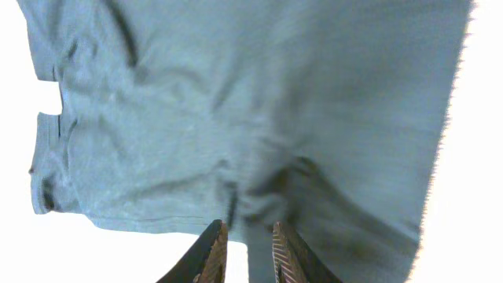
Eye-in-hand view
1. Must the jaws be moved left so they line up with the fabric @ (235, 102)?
yes
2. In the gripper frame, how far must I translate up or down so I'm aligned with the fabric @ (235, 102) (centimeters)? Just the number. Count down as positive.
-1.2
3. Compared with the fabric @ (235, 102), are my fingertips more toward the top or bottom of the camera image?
bottom
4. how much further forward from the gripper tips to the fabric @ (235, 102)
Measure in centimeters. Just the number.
13.2
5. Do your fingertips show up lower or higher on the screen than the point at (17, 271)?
higher
